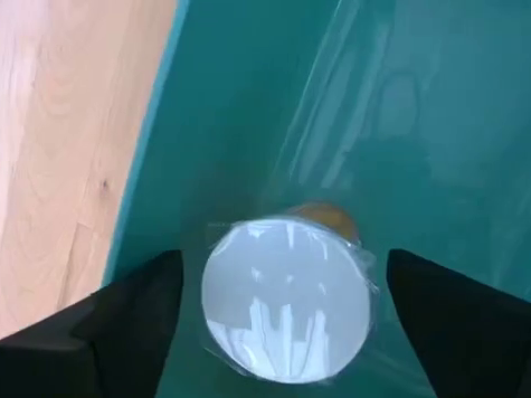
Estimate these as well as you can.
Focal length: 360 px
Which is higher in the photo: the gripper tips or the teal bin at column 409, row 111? the teal bin at column 409, row 111
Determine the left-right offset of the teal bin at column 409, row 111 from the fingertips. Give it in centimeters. right: 4.9
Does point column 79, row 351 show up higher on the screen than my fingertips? no
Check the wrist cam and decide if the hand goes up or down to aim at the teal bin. up
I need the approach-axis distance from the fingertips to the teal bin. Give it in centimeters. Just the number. 4.6
